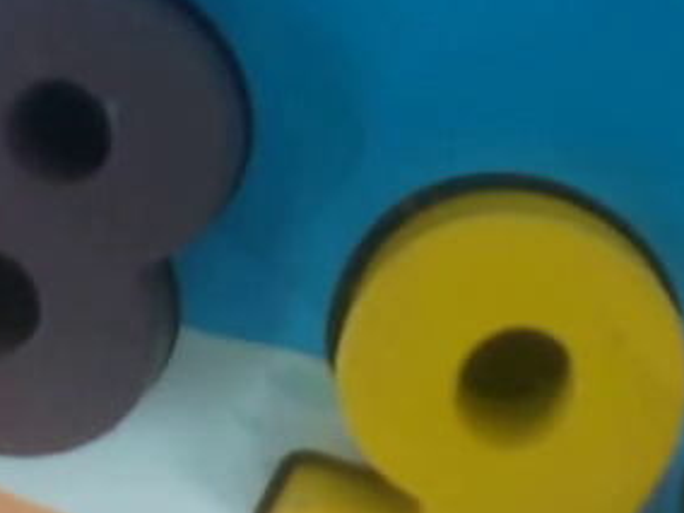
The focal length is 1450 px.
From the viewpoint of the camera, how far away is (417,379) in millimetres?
110

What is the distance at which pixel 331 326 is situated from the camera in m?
0.118

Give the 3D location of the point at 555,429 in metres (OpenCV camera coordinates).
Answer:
(0.016, 0.013, 0.111)

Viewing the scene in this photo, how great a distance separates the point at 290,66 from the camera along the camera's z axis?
11.2 cm

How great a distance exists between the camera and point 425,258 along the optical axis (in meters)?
0.108

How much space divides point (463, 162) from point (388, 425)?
0.021 metres

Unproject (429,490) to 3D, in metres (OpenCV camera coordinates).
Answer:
(0.007, 0.018, 0.113)

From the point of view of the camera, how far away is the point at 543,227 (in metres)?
0.107

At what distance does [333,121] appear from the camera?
0.371 ft

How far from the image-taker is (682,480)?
11.8 centimetres

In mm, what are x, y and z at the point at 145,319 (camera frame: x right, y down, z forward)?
(-15, 5, 112)

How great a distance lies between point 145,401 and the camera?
121 millimetres

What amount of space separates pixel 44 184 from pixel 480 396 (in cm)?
3.7

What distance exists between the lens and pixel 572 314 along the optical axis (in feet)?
0.355

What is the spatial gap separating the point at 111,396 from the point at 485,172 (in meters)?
0.034

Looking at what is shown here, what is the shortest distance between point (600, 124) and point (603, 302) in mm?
14
